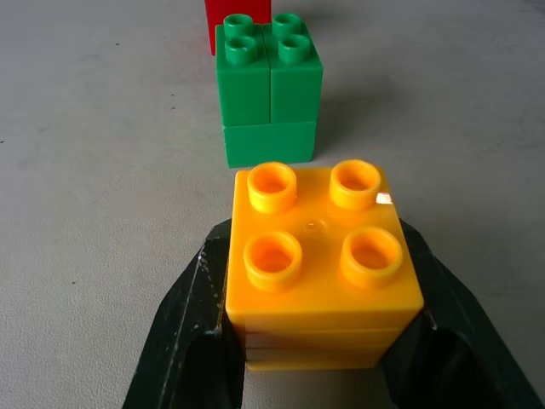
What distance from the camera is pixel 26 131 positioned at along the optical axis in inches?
5.26

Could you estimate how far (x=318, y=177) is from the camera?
78 millimetres

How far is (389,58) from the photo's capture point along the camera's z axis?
167 mm

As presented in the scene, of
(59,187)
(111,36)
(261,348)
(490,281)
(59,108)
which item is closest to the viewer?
(261,348)

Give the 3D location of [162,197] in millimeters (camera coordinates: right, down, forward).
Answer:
(-37, -3, 113)

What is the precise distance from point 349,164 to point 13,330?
0.310ft

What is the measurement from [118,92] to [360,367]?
0.480ft

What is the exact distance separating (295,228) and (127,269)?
5.7cm

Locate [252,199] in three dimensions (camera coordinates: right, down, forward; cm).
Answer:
(-0.4, -0.1, 7.0)

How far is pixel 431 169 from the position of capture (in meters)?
0.120

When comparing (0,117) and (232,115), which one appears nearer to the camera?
(232,115)

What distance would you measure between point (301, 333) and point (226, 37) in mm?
95

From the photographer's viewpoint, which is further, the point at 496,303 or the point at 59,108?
the point at 59,108

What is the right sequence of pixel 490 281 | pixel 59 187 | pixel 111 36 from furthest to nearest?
pixel 111 36 > pixel 59 187 > pixel 490 281

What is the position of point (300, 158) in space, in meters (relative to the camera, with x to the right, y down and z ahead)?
(0.010, -0.018, 0.124)

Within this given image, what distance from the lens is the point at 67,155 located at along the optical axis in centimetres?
12.6

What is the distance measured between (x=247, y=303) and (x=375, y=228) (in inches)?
1.06

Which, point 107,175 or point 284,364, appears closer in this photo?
point 284,364

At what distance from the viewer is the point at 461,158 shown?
0.404 feet

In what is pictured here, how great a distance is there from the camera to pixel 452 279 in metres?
0.068

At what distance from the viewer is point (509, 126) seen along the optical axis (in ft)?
0.444

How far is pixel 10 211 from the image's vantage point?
0.109m

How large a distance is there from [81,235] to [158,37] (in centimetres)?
12.7
